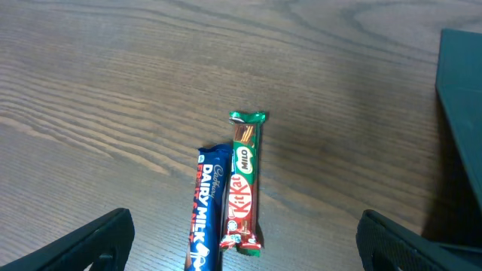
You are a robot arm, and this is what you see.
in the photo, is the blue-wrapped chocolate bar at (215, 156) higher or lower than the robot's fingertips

In the photo, the blue-wrapped chocolate bar at (215, 156) appears higher than the robot's fingertips.

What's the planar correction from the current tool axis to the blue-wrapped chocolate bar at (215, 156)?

Move the gripper 28 mm to the left and 57 mm down.

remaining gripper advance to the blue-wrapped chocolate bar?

144 mm from the fingertips.

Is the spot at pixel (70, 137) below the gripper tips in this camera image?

No.

